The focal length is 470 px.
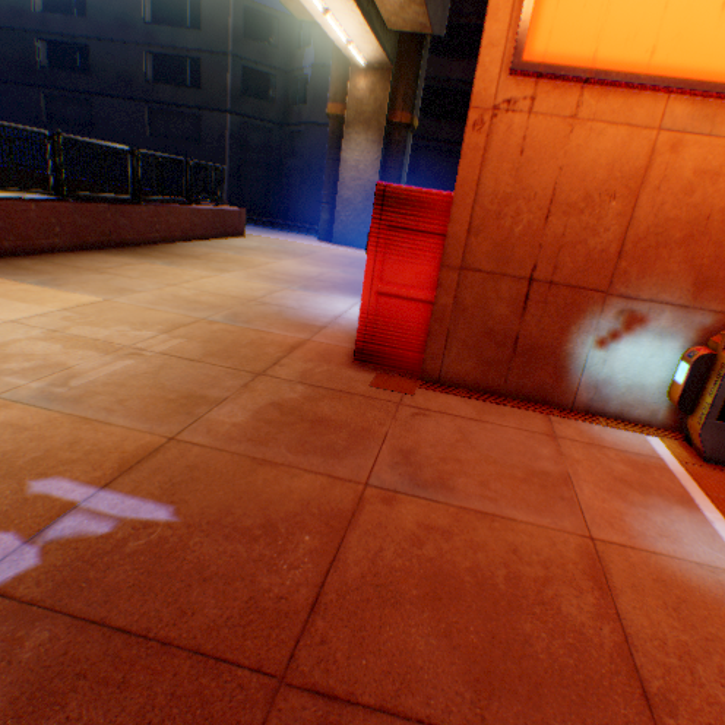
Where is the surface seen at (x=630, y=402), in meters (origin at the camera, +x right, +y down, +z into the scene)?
(2.88, 0.44, 4.88)

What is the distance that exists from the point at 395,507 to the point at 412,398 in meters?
1.92

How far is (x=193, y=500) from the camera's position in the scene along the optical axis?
2857 millimetres

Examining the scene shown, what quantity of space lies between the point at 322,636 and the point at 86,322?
202 inches

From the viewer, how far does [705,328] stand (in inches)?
178

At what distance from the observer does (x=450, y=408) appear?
4700 millimetres

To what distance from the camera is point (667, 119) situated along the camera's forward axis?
4121 mm

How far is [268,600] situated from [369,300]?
12.2 feet

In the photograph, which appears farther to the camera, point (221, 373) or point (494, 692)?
point (221, 373)

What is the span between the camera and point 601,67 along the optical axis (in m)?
3.98

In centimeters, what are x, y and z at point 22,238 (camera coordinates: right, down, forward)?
(-608, -220, 876)

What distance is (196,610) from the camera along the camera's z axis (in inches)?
83.7

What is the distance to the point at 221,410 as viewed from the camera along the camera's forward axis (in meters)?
4.04

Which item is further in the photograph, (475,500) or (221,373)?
(221,373)

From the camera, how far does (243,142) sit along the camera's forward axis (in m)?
30.6

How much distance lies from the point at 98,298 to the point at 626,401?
696cm

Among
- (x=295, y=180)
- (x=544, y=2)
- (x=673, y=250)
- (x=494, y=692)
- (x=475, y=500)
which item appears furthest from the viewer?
(x=295, y=180)

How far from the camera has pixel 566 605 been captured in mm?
2386

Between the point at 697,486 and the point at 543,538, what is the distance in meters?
1.91

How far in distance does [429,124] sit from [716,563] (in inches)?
1110

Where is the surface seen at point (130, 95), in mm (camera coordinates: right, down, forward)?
(-14366, -16568, 30444)

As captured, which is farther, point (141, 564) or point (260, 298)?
point (260, 298)

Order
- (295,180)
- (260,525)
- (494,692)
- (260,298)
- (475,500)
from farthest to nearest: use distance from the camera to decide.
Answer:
(295,180) > (260,298) > (475,500) > (260,525) > (494,692)
